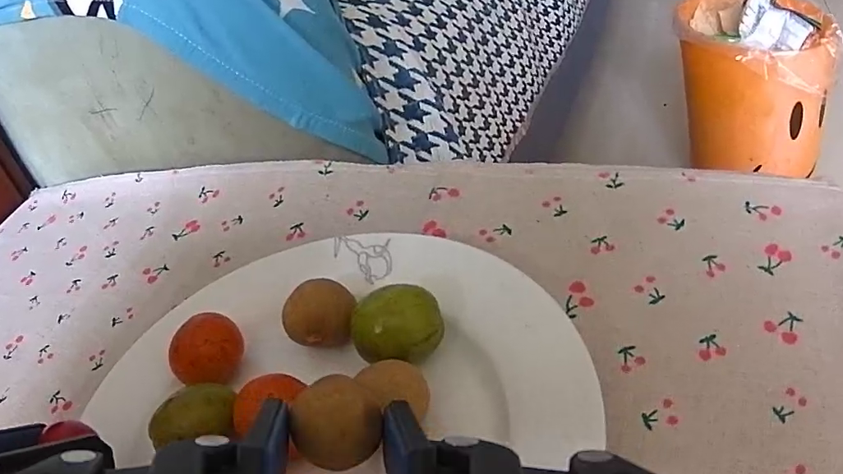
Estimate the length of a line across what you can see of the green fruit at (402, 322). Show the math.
True size ≈ 3.3 cm
Edges: (351, 324), (443, 322)
Apparent size = √((443 - 351)² + (324 - 322)²) = 92 px
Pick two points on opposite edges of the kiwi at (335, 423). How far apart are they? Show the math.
True size ≈ 2.0 cm
Edges: (298, 449), (372, 398)
Apparent size = √((372 - 298)² + (449 - 398)²) = 90 px
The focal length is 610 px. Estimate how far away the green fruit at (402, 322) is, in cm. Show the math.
Depth = focal length · true size / apparent size = 610 · 3.3 / 92 = 21.9 cm
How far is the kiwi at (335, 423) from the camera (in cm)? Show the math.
Depth = focal length · true size / apparent size = 610 · 2.0 / 90 = 13.6 cm
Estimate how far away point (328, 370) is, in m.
0.232
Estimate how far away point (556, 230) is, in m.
0.254
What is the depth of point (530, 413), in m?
0.183
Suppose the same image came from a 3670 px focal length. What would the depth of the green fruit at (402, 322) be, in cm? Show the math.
Depth = focal length · true size / apparent size = 3670 · 3.3 / 92 = 131.6 cm
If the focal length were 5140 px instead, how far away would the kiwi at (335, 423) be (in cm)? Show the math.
Depth = focal length · true size / apparent size = 5140 · 2.0 / 90 = 114.2 cm
